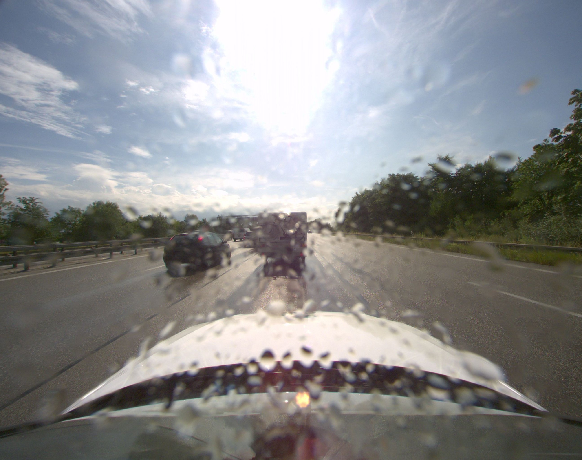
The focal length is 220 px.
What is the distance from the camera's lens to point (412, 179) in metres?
27.5

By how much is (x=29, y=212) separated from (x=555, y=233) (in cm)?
6562

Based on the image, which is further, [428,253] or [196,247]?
[428,253]

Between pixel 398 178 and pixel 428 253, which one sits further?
pixel 398 178

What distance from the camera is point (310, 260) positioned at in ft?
31.0

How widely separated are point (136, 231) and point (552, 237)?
6256 centimetres

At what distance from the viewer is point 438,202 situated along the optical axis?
72.9 ft

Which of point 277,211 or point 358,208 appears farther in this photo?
point 358,208

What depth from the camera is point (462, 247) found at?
13625 millimetres

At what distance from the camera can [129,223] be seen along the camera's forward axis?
59389mm

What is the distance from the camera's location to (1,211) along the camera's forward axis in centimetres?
2683

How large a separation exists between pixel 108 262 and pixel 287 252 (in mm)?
9593

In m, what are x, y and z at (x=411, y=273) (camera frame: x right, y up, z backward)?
(3.83, -1.47, -7.19)

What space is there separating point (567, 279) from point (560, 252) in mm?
3976

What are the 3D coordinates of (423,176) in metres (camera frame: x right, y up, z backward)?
(15.90, 6.34, -27.05)

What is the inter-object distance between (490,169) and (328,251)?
21974mm

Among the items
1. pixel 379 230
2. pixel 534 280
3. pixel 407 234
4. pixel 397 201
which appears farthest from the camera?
pixel 379 230

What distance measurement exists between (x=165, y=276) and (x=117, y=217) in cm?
5300

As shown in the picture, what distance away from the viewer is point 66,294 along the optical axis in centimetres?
538

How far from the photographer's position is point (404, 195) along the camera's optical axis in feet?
89.9

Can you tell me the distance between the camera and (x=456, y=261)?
9.88m

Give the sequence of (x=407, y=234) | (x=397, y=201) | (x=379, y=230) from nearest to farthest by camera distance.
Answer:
(x=407, y=234) < (x=397, y=201) < (x=379, y=230)

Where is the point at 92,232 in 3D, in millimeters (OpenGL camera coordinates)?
(-36647, -695, -39341)
